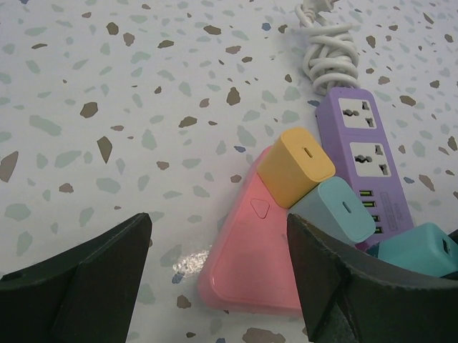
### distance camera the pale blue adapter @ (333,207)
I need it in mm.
around 169 mm

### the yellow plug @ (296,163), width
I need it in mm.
around 47 mm

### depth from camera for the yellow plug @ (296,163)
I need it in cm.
around 17.9 cm

